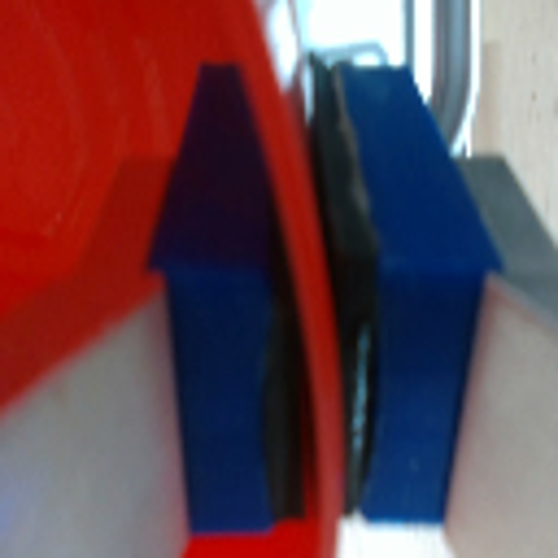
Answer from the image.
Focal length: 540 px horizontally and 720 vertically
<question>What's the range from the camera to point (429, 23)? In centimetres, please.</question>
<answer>26.5 centimetres.</answer>
